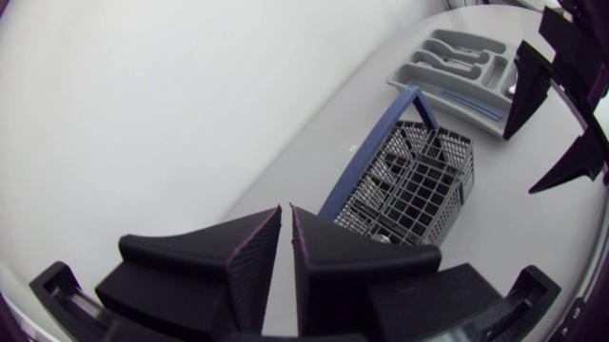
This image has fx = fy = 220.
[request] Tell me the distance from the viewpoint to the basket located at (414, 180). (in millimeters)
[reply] Estimated at 257 millimeters.
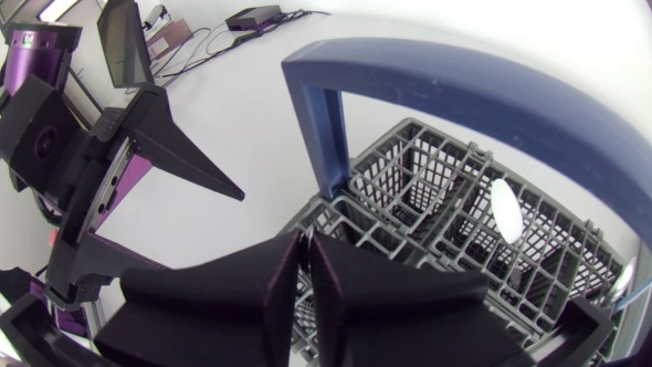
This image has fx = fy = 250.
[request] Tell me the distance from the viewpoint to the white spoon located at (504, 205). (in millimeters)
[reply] Estimated at 95 millimeters.
